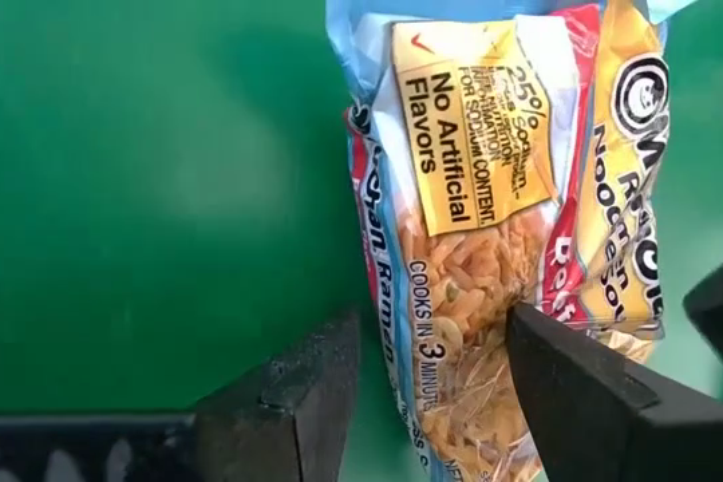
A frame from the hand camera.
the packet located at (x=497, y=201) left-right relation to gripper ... right
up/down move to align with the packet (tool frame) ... 3.3 centimeters up
